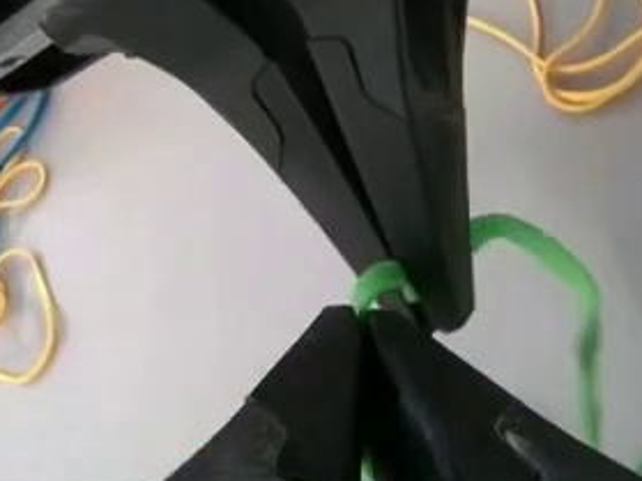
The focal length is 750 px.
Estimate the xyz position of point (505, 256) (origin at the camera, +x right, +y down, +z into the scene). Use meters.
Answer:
(0.057, 0.005, 0.235)

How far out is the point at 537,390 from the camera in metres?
0.217

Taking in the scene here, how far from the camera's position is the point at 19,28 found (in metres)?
0.145

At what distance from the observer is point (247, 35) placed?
115 millimetres

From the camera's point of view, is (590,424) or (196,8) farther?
(590,424)

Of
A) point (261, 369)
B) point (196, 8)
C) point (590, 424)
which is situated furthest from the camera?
point (261, 369)

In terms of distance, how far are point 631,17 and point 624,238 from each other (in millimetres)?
74

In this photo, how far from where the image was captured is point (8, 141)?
423mm

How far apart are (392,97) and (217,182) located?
21.3 centimetres

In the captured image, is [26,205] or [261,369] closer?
[261,369]

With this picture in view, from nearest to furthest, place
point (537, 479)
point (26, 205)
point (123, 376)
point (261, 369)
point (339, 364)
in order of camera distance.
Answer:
point (537, 479) → point (339, 364) → point (261, 369) → point (123, 376) → point (26, 205)

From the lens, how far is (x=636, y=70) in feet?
0.746

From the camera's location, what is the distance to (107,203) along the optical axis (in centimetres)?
35.6

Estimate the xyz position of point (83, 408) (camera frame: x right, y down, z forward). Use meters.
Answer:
(-0.103, 0.072, 0.319)

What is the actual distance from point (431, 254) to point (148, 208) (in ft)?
0.779

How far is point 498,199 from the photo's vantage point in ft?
0.798

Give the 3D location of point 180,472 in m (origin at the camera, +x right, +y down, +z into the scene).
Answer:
(-0.012, 0.020, 0.063)

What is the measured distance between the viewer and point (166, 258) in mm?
319

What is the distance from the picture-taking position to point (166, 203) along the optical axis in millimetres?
331

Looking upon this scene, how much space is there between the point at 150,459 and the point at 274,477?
245mm

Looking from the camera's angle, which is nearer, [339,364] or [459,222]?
[339,364]

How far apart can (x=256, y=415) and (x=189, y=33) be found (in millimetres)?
67
